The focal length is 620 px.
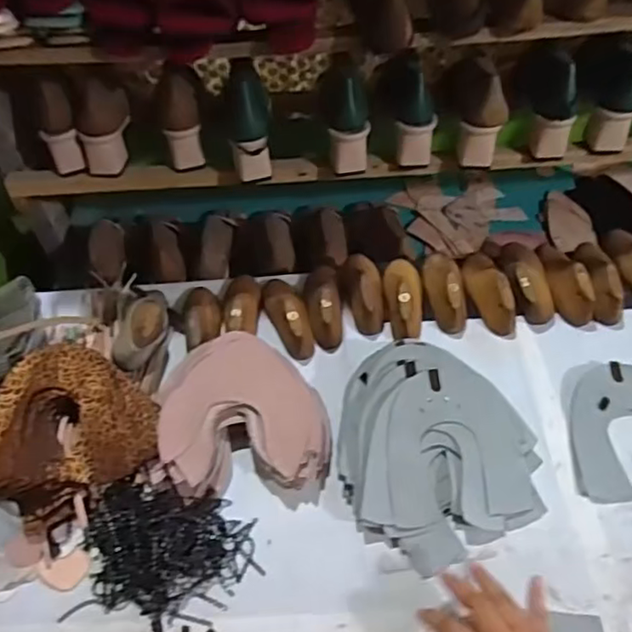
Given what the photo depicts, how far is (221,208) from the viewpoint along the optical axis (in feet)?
4.020

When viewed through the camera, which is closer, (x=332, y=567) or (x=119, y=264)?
(x=332, y=567)

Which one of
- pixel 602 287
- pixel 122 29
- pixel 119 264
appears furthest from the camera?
pixel 119 264

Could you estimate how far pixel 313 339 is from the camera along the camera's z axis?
0.832 meters

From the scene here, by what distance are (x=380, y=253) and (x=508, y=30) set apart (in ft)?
1.249

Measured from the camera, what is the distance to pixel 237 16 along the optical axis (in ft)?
2.324

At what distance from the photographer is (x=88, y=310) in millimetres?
856

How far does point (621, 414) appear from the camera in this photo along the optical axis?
0.747 metres

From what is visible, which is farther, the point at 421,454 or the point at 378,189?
the point at 378,189

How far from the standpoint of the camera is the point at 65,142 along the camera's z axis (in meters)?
0.869

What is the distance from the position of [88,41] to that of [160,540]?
1.863 feet

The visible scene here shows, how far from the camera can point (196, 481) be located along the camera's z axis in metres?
0.666

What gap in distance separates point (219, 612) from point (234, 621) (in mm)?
17

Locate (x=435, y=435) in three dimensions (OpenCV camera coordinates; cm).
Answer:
(13.2, 13.3, 69.4)

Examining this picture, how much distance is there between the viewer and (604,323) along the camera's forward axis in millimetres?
835

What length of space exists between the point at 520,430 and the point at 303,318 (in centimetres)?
30.2

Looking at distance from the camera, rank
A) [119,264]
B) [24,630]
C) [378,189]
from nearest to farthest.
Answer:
[24,630]
[119,264]
[378,189]

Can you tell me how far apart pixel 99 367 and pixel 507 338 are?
1.700ft

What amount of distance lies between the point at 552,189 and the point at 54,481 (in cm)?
103.3

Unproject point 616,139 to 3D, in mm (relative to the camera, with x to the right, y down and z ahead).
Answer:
(418, -247, 890)

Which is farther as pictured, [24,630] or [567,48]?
[567,48]

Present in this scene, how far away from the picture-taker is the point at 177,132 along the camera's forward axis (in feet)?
2.855

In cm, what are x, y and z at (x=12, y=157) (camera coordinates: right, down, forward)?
(-46.8, -24.4, 94.6)
